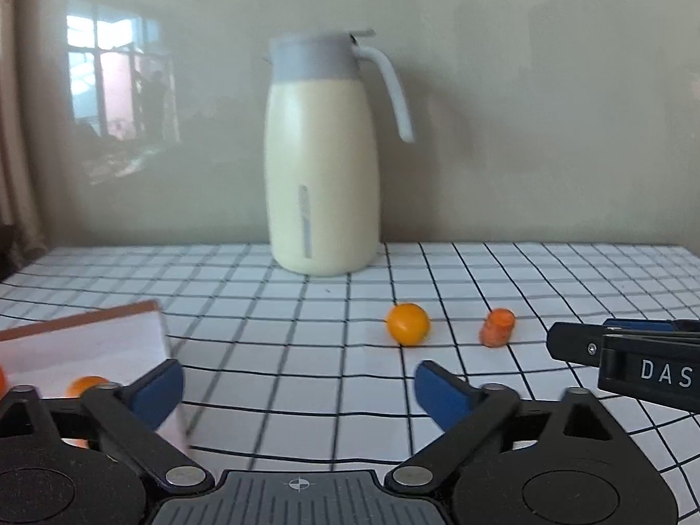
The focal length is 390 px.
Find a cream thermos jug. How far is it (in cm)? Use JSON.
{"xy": [321, 148], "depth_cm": 38.3}
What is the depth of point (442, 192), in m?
0.516
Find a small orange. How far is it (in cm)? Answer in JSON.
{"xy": [407, 321], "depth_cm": 29.7}
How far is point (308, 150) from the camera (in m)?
0.385
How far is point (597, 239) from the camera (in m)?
0.496
